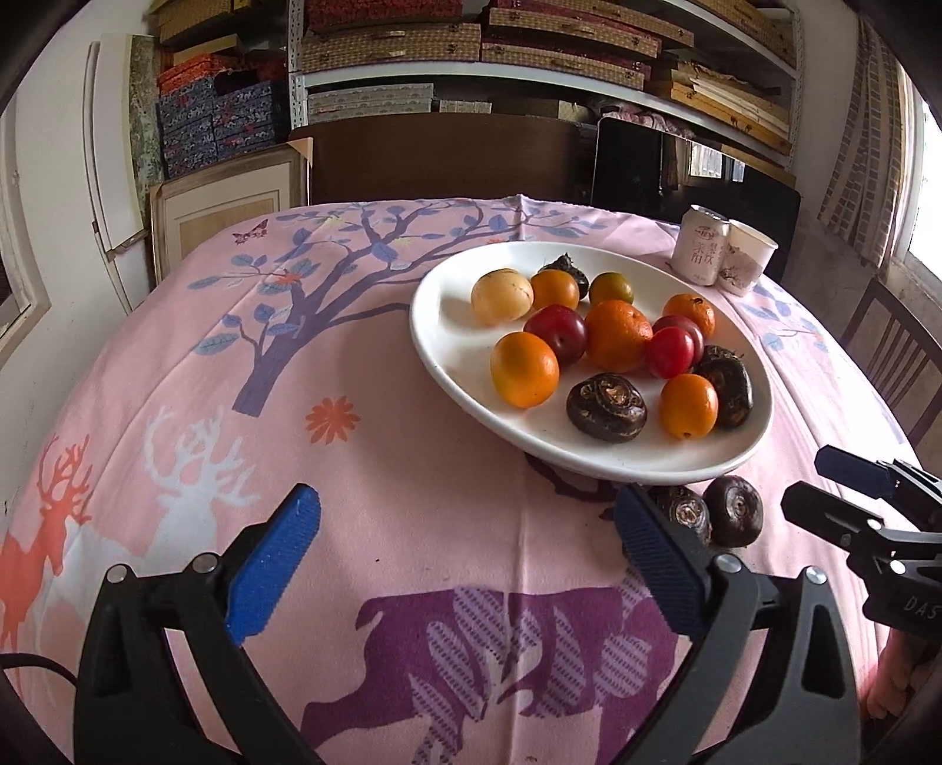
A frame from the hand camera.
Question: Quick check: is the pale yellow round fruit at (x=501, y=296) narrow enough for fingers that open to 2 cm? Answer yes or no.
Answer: no

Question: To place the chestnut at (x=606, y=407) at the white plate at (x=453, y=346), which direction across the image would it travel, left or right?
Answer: left

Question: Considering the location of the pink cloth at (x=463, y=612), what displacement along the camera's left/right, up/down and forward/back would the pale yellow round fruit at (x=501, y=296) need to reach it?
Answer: 2.4 cm to the left; 14.9 cm down; 10.5 cm back

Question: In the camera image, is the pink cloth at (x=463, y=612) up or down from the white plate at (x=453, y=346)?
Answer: down

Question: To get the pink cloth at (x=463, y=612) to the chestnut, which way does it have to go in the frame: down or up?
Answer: up

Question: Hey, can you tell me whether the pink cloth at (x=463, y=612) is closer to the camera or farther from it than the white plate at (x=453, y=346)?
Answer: closer

